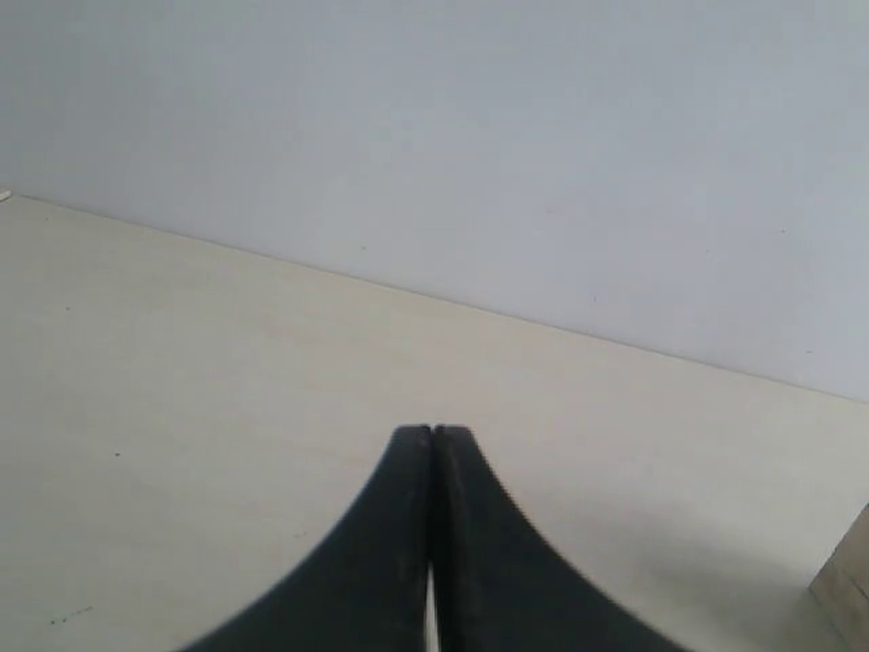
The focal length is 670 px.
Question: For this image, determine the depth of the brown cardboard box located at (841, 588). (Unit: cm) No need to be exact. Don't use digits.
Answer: forty-three centimetres

